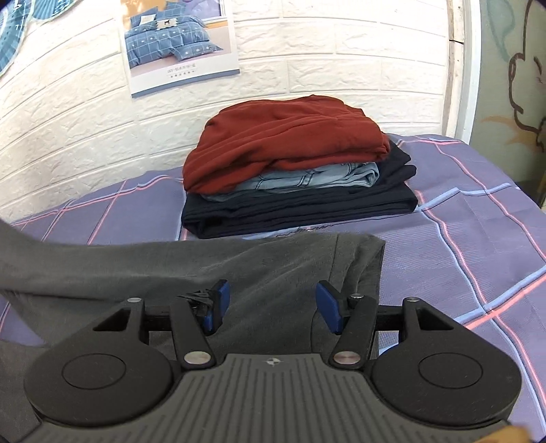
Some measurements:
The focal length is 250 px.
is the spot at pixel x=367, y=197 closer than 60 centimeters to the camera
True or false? true
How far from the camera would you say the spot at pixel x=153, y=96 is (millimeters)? approximately 394 millimeters
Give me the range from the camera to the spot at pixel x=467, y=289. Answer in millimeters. approximately 188 millimeters
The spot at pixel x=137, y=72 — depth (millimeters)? approximately 356 millimeters
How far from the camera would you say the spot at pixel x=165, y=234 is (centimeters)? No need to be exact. approximately 30 centimeters
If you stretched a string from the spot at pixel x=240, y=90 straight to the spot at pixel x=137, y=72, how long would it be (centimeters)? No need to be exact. approximately 20 centimeters
